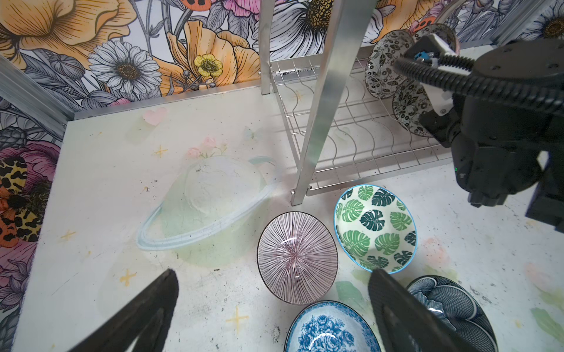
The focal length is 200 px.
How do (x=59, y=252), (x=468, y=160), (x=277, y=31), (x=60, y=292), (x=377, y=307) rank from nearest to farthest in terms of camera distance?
(x=377, y=307) → (x=468, y=160) → (x=60, y=292) → (x=59, y=252) → (x=277, y=31)

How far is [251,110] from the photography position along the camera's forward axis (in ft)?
1.504

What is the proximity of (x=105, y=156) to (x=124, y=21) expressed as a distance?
24.3 centimetres

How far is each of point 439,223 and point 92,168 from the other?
0.665 meters

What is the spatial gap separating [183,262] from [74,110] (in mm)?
455

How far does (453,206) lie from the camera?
0.365 m

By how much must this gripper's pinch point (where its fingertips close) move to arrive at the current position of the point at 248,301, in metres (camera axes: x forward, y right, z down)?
(0.209, -0.039, 0.138)

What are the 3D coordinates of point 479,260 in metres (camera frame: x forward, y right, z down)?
(0.327, 0.339, 0.141)

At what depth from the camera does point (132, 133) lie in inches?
16.97

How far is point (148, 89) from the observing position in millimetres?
477

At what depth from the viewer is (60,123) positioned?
0.458 m

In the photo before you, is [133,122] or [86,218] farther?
[133,122]

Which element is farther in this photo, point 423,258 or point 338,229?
point 423,258

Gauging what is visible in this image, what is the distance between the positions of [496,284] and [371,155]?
268 mm

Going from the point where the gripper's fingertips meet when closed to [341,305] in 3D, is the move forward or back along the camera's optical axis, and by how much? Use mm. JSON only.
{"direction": "forward", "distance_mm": 160}

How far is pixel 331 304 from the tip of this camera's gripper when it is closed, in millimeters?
215

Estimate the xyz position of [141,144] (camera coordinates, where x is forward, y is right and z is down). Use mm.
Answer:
(419, -282, -49)

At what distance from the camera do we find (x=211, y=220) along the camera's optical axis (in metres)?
0.354

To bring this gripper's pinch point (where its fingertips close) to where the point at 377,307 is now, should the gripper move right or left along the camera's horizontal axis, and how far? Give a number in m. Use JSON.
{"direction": "right", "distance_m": 0.049}

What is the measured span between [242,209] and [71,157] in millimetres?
372

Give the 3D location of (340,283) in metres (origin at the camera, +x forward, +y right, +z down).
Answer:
(0.314, 0.104, 0.169)

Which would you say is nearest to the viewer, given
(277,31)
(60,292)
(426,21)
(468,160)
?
(468,160)

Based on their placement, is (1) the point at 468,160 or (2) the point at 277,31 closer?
(1) the point at 468,160

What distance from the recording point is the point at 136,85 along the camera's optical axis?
46.1 cm

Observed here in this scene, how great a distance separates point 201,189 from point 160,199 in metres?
0.076

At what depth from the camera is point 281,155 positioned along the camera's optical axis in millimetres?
409

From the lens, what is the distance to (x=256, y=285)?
1.024ft
